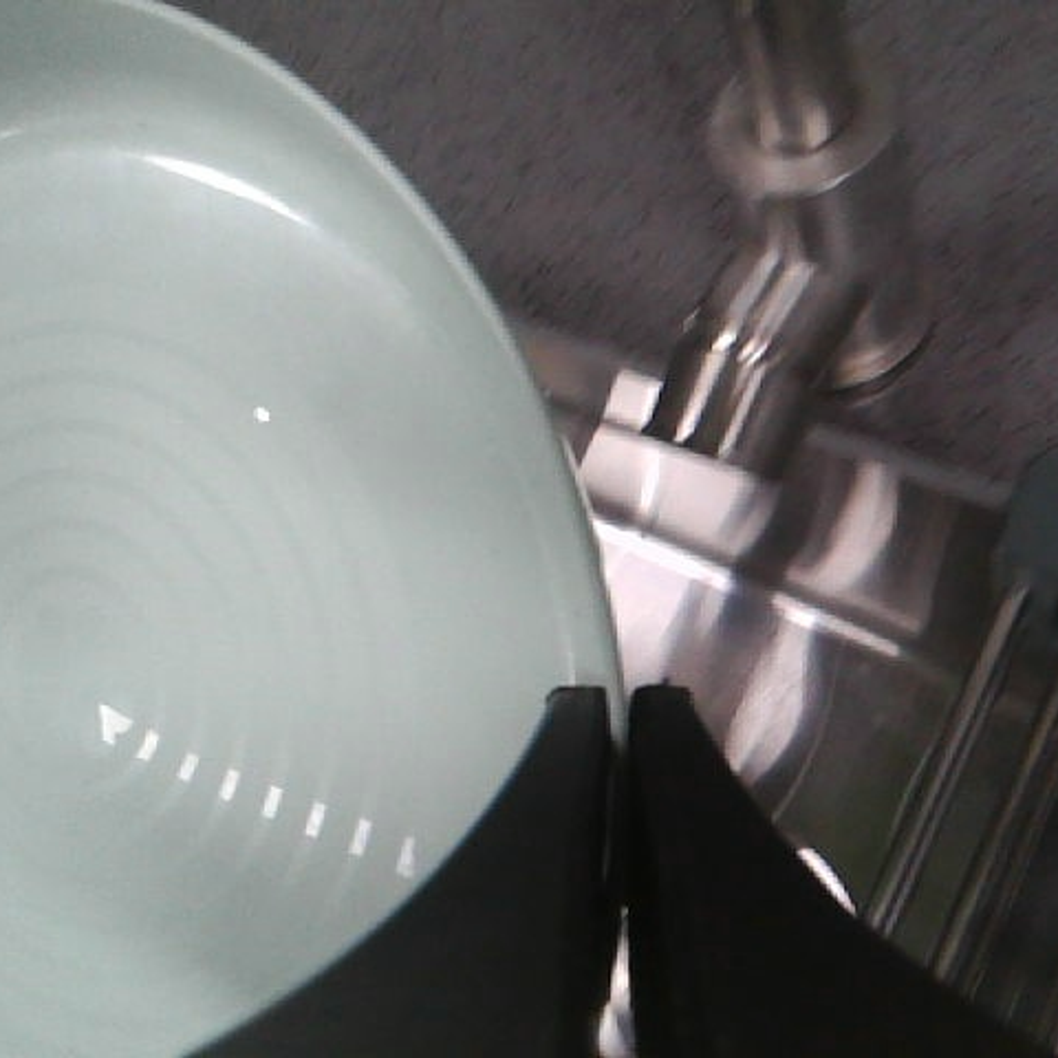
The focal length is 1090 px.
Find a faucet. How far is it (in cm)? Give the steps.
Position in the image: (816, 307)
Endpoints: (767, 475), (850, 46)
Apparent span = √((850 − 767)² + (475 − 46)²) = 437 px
Real span ≈ 9.9 cm
Distance from the camera = focal length × real span ÷ apparent span = 1090 × 9.9 ÷ 437 = 24.7 cm
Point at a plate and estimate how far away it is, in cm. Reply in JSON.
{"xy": [258, 567], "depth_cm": 15.7}
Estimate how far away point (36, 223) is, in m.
0.16
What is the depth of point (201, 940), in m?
0.16
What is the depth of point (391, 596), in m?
0.15
